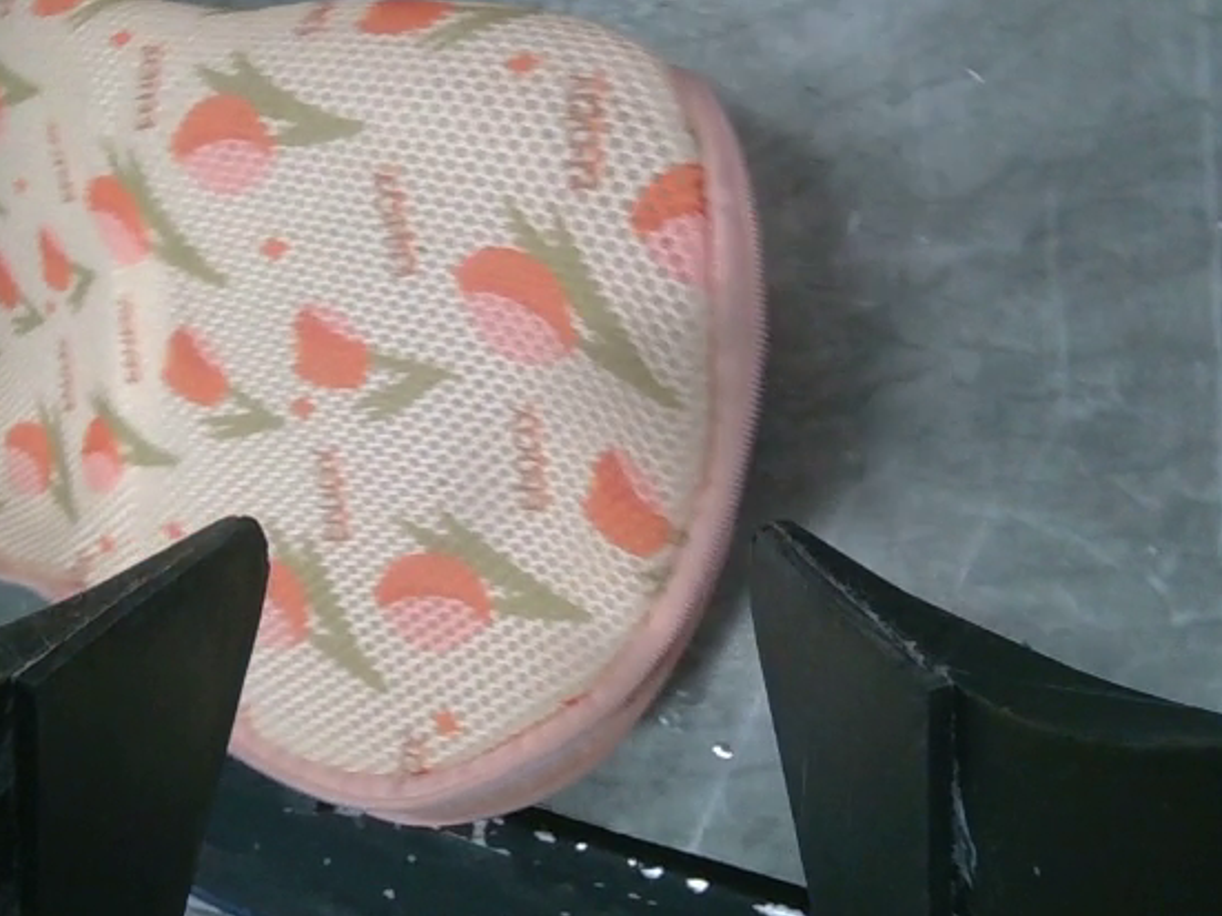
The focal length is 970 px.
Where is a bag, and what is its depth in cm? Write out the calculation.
Position in the image: (318, 291)
Endpoints: (269, 774), (343, 1)
Size in pixels = √((343 − 269)² + (774 − 1)²) = 777 px
Real size ≈ 16.6 cm
Depth = focal length × real size / size in pixels = 970 × 16.6 / 777 = 20.7 cm
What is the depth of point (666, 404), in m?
0.16
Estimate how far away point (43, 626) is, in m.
0.10
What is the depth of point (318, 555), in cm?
20.9
